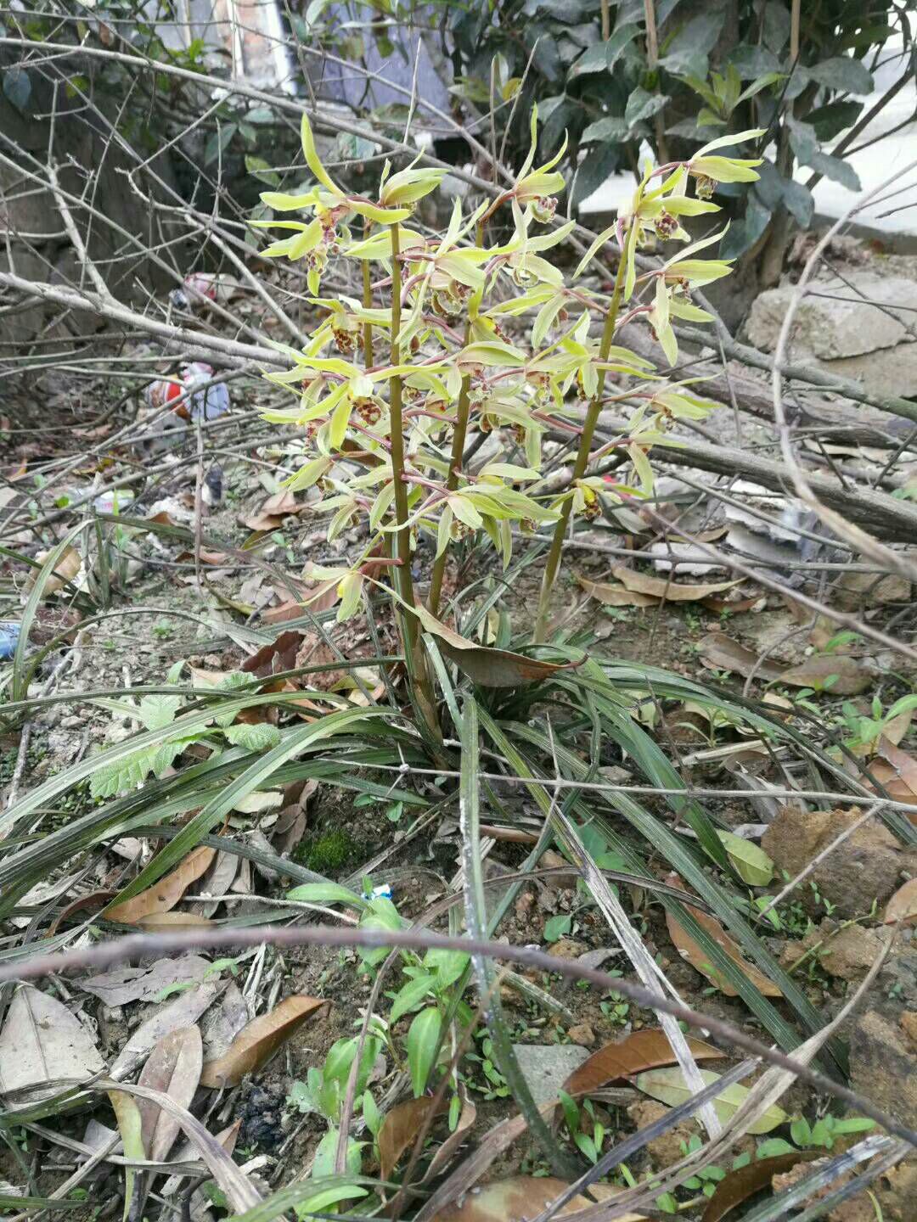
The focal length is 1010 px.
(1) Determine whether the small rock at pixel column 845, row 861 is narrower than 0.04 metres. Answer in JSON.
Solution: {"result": false}
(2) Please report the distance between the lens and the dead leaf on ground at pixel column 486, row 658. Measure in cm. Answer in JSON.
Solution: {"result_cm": 64.1}
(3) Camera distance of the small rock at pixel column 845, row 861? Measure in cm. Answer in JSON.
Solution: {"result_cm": 62.5}
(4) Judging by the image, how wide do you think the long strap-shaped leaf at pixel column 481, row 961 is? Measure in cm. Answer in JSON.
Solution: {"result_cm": 1.2}
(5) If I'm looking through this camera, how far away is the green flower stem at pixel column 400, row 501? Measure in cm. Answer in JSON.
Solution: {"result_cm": 61.8}
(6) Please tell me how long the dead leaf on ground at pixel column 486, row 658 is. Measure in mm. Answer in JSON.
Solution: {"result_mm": 107}
